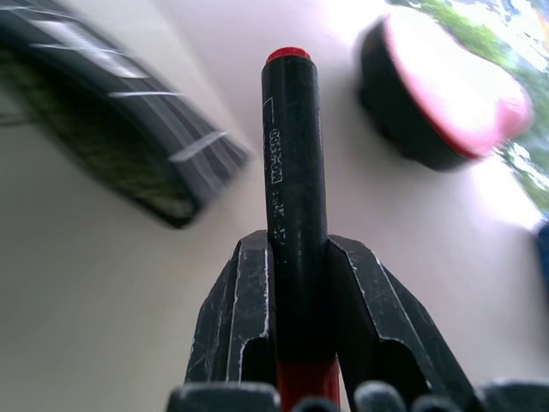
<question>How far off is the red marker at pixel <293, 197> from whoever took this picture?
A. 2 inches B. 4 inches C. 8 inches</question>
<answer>B</answer>
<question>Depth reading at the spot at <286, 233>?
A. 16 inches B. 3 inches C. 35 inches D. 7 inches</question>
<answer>B</answer>
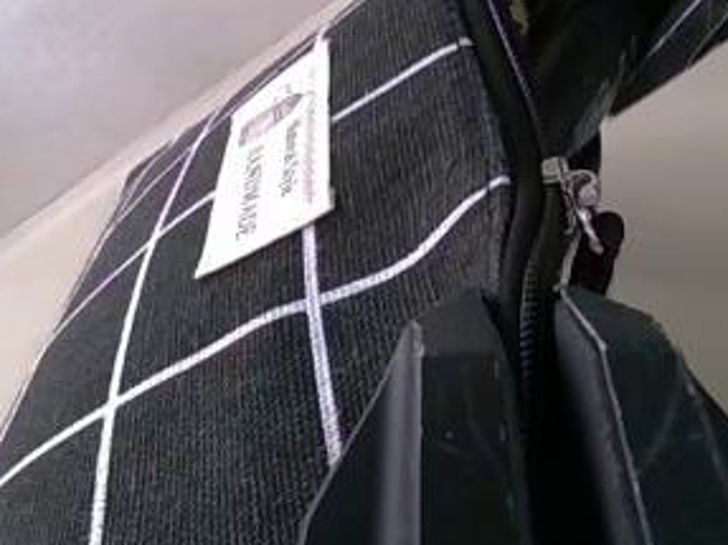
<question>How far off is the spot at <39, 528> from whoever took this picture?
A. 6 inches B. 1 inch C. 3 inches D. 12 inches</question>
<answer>A</answer>
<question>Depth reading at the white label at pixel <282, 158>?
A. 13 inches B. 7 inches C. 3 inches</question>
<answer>B</answer>
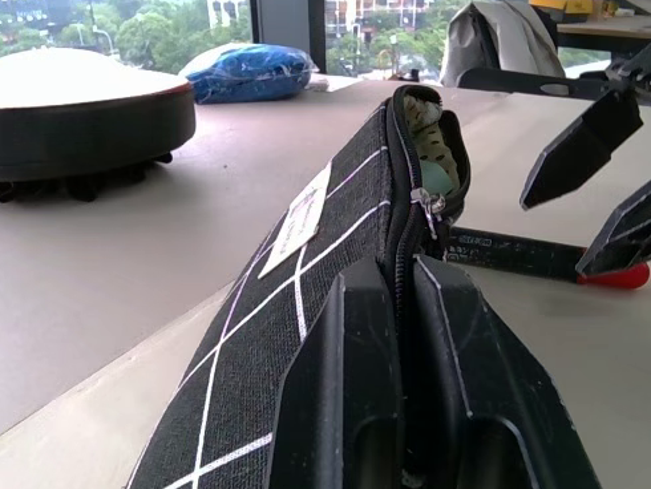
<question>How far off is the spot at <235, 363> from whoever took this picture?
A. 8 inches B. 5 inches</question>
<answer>B</answer>
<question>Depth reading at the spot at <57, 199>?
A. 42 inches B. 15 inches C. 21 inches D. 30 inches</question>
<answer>B</answer>
